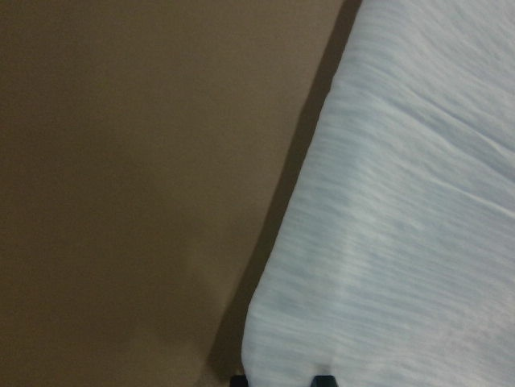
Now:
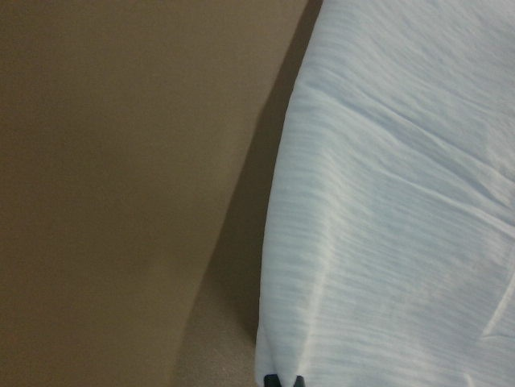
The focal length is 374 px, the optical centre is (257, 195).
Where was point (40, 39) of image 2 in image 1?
[56, 35]
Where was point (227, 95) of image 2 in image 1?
[260, 95]
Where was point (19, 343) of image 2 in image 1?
[29, 373]
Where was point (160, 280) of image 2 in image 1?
[185, 302]
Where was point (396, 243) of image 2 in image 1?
[449, 261]
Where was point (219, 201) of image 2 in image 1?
[250, 213]
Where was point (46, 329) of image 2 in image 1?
[59, 356]
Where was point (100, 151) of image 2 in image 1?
[121, 158]
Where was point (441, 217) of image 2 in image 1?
[499, 231]
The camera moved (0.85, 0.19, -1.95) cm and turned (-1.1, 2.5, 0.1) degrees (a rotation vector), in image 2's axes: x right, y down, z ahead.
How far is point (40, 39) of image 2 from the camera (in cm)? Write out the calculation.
Match in image 1: (56, 35)
Lens distortion: small
With the camera's turn undone = (56, 35) rotated by (1.1, -2.5, -0.1) degrees = (32, 23)
Disparity in y = 23 − 39 = -16 px
Pixels from centre = 23 − 195 = -172 px
Depth = (focal length × move down − pixels from centre × move ahead) / disparity = (374 × 0.19 − (-172) × (-1.95)) / (-16) = (71.06 − 335.4) / (-16) = -264.34 / (-16) = 16.5 cm
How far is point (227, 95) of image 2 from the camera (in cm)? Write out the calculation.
Match in image 1: (260, 95)
Lens distortion: small
With the camera's turn undone = (260, 95) rotated by (1.1, -2.5, -0.1) degrees = (243, 87)
Disparity in x = 243 − 227 = 16 px
Pixels from centre = 243 − 257 = -14 px
Depth = (focal length × move right − pixels from centre × move ahead) / disparity = (374 × 0.85 − (-14) × (-1.95)) / 16 = (317.9 − 27.3) / 16 = 290.6 / 16 = 18.2 cm
